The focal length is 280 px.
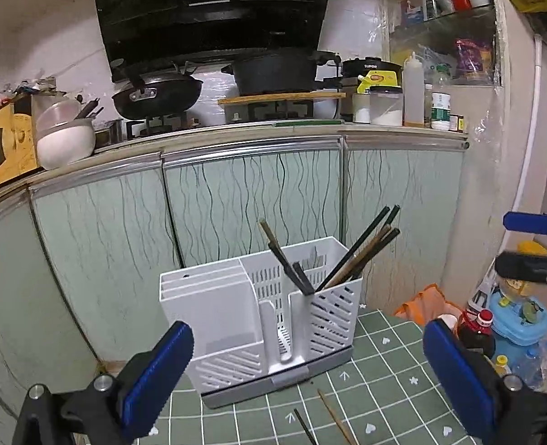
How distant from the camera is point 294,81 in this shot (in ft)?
2.688

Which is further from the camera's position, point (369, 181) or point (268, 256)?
point (369, 181)

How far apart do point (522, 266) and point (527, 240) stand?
902 mm

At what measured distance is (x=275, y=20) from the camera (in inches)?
35.34

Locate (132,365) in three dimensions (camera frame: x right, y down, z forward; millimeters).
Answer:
(-50, 46, 77)

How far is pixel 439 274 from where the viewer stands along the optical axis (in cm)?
88.5

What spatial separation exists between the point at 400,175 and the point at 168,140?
0.619 m

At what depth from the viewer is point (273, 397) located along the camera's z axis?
0.339 metres

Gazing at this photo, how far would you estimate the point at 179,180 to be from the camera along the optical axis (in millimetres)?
654

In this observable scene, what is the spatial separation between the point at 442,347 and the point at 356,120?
85.1cm

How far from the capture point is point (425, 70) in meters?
0.785

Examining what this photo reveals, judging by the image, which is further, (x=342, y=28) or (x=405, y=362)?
(x=342, y=28)

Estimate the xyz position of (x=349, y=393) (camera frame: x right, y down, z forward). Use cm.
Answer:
(10.3, 24.2, 33.0)

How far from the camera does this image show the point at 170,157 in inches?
24.87

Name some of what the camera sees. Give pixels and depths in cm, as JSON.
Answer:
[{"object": "black pot", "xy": [275, 71], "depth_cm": 79.7}, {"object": "white slotted utensil holder", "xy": [262, 314], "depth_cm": 30.5}, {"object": "wok", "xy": [158, 94], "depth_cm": 73.3}]

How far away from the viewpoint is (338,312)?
33.7 cm

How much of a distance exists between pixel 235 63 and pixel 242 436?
39.37 inches
